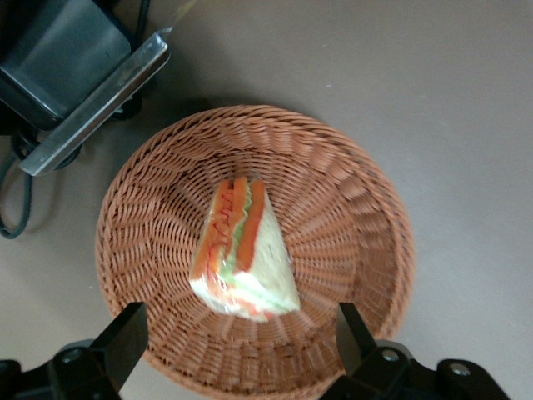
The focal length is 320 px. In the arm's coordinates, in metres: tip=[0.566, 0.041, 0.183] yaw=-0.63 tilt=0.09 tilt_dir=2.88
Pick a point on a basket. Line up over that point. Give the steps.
Basket: at (351, 192)
Going straight down, the gripper lands at: (257, 265)
Gap right in the picture ≈ 0.078 m
Gap up in the picture ≈ 0.034 m
Picture right, in the arm's axes = (cos(yaw), sin(yaw)) = (cos(-0.63), sin(-0.63)) = (0.808, -0.589)
Picture up, in the arm's axes = (-sin(yaw), cos(yaw)) = (0.589, 0.808)
Move = gap right × picture right + gap up × picture up = 0.078 × (0.808, -0.589) + 0.034 × (0.589, 0.808) = (0.083, -0.018) m
Goal = tip + move = (0.566, 0.041) + (0.083, -0.018) = (0.649, 0.023) m
Length of the move = √(0.083² + (-0.018)²) = 0.085 m
Lined up before the move (within 0.02 m)? 0.085 ≥ 0.02, so no
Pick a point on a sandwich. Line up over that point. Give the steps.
Sandwich: at (241, 251)
Going straight down, the gripper lands at: (257, 265)
Gap right in the picture ≈ -0.011 m
Gap up in the picture ≈ 0.008 m
Picture right, in the arm's axes = (cos(yaw), sin(yaw)) = (cos(-0.63), sin(-0.63)) = (0.808, -0.589)
Picture up, in the arm's axes = (-sin(yaw), cos(yaw)) = (0.589, 0.808)
Move = gap right × picture right + gap up × picture up = -0.011 × (0.808, -0.589) + 0.008 × (0.589, 0.808) = (-0.004, 0.013) m
Goal = tip + move = (0.566, 0.041) + (-0.004, 0.013) = (0.562, 0.054) m
Length of the move = √((-0.004)² + 0.013²) = 0.014 m
Lined up before the move (within 0.02 m)? 0.014 < 0.02, so yes
